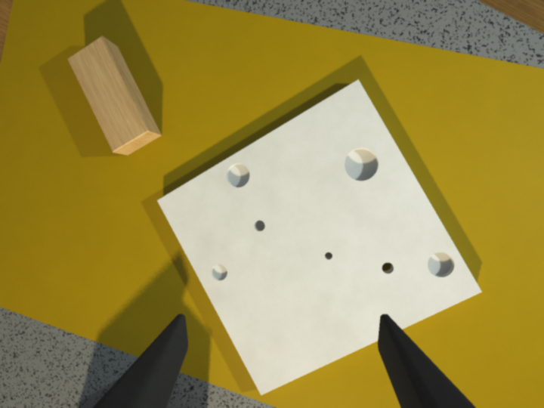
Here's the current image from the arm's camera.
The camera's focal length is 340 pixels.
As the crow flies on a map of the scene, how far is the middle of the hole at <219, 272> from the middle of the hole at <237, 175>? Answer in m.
Approximately 0.090 m.

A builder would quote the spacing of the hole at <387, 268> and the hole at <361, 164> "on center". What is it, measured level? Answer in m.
Approximately 0.091 m.

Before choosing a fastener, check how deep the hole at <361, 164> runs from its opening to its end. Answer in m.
Approximately 0.008 m.

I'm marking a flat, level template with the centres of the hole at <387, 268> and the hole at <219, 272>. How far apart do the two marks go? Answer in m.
Approximately 0.148 m.

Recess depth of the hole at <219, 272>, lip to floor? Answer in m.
Approximately 0.003 m.

